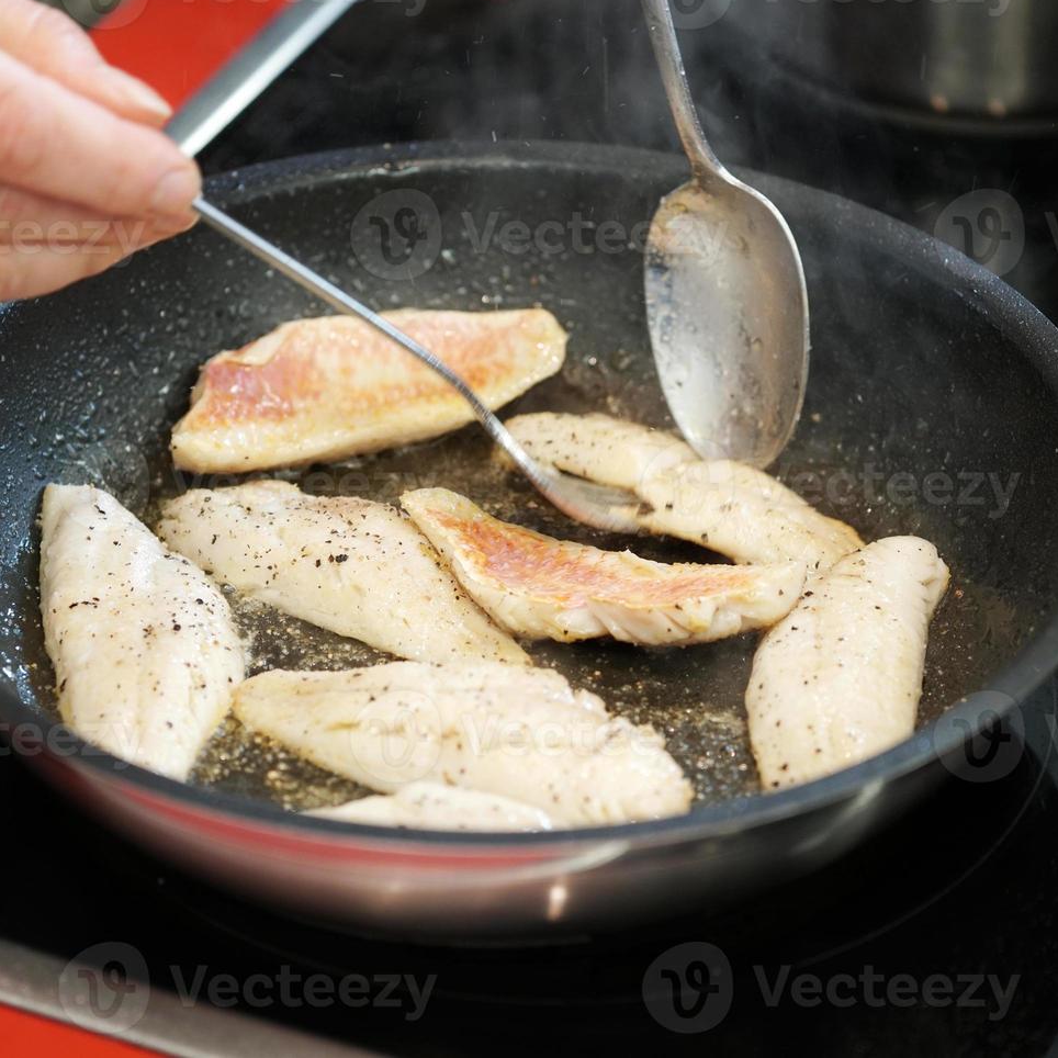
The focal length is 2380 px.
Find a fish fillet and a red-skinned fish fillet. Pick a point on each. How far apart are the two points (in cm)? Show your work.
Fish fillet: pixel (471, 735), depth ≈ 52.1 cm
Red-skinned fish fillet: pixel (596, 583), depth ≈ 56.4 cm
Gap in the image plane ≈ 4.4 cm
Depth gap = 56.4 - 52.1 = 4.3 cm
Distance = √(gap in the image plane² + depth gap²) = √(4.4² + 4.3²) = 6.2 cm
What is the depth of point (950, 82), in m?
0.704
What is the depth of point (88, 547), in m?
0.573
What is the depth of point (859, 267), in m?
0.609
